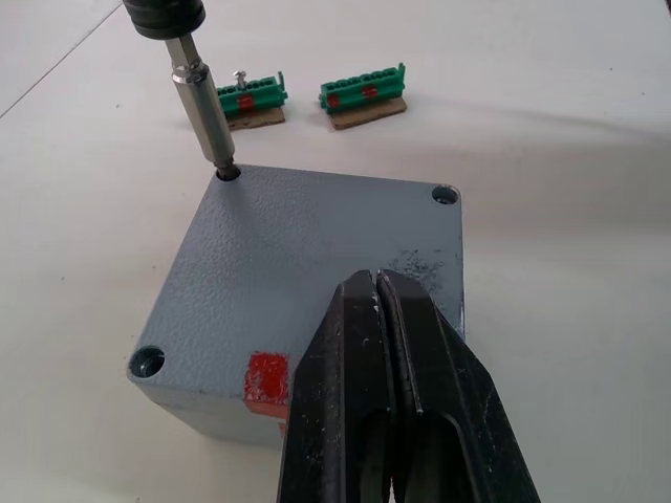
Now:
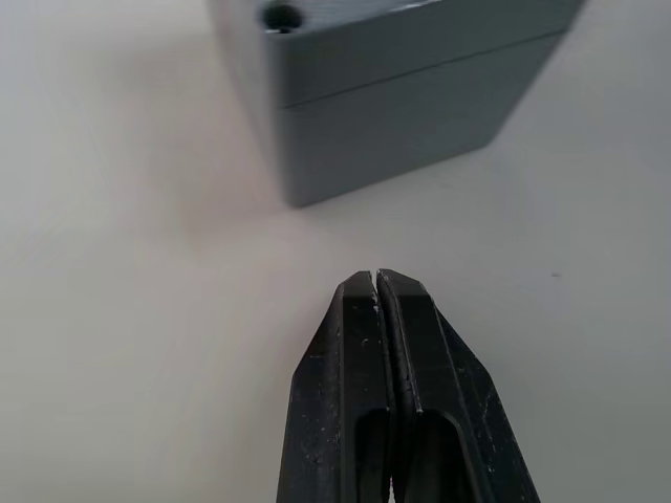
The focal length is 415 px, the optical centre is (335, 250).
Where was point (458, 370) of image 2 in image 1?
on the gripper
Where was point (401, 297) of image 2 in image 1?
on the gripper
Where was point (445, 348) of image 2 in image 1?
on the gripper
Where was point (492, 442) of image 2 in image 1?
on the gripper
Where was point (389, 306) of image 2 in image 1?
on the gripper
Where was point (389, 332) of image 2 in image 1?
on the gripper
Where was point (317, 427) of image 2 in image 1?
on the gripper
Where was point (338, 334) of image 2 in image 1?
on the gripper
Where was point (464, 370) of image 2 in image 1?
on the gripper
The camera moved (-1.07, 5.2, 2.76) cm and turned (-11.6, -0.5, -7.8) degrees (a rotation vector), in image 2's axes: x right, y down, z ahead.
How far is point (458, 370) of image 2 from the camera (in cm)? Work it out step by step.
Match in image 1: it moves with the camera, so can't triangulate
Depth by eye ≈ 6.5 cm
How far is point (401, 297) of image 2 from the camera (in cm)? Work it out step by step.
Match in image 1: it moves with the camera, so can't triangulate
Depth by eye ≈ 7.6 cm
